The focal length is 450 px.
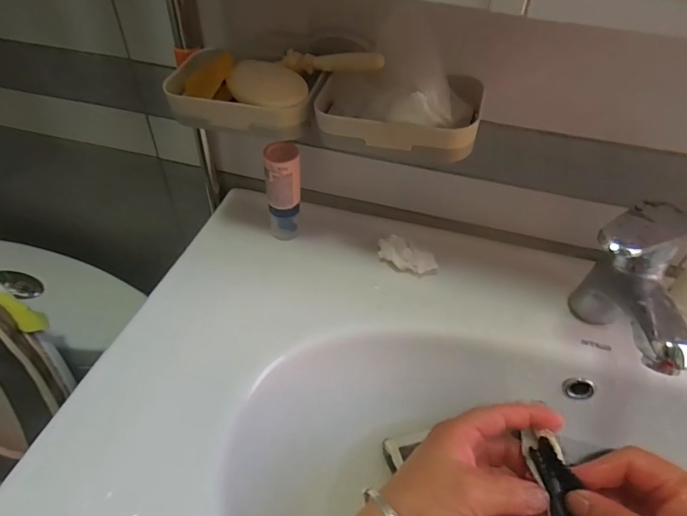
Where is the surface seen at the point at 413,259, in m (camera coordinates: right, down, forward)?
(0.072, 0.001, 0.459)

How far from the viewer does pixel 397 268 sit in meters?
0.474

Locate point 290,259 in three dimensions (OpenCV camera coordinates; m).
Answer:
(-0.058, 0.002, 0.489)

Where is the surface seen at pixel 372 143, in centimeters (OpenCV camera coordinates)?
(2.2, -8.9, 34.5)

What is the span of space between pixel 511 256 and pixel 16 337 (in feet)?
1.905

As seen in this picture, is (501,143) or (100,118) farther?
(100,118)

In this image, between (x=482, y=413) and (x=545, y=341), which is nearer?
(x=482, y=413)

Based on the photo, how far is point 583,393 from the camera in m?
0.431

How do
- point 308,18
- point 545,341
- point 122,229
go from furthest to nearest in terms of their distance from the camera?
point 122,229, point 545,341, point 308,18

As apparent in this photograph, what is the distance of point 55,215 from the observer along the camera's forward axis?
77.2 centimetres

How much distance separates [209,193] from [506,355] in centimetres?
38.3

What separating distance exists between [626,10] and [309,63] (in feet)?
0.762

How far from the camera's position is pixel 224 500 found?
32.9 cm

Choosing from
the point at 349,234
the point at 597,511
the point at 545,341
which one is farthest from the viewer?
the point at 349,234

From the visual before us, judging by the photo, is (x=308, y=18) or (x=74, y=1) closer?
(x=308, y=18)

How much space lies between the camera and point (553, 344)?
0.429 meters

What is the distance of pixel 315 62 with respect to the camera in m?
0.377

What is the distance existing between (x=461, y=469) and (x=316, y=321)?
0.213 m

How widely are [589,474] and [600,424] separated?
0.685 ft

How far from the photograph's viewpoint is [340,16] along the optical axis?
14.97 inches

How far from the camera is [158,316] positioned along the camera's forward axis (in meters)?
0.418

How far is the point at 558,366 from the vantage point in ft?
1.409

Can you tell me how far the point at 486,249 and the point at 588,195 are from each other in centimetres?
11.5
